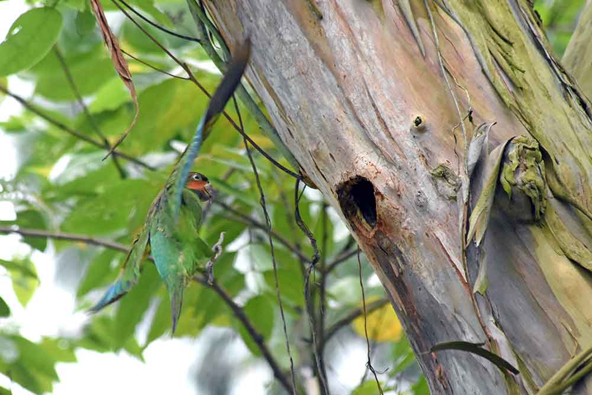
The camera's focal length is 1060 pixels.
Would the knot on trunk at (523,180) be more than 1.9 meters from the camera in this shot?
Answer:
No.
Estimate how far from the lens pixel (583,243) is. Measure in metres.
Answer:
1.33 meters.
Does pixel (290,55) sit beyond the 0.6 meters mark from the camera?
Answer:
Yes.
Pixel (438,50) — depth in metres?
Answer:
1.42 meters.
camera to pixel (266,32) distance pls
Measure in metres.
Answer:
1.46 meters.
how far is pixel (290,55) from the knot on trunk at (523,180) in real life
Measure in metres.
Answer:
0.36 meters.
